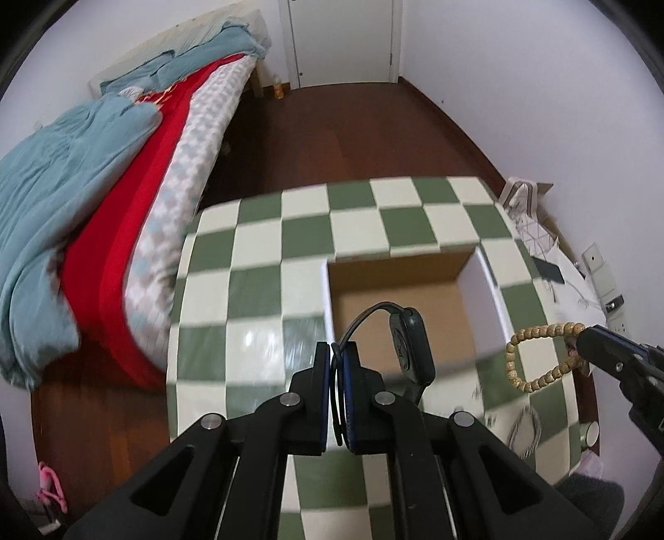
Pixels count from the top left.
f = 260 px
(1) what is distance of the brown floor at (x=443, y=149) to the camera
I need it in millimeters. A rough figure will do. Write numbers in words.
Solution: One thousand one hundred ninety-six millimetres
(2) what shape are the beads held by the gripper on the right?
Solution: round
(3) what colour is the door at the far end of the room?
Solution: white
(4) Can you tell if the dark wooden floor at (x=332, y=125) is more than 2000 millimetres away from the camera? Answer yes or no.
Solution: No
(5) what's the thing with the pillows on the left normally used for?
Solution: it's a bed, used for sleeping or resting on.
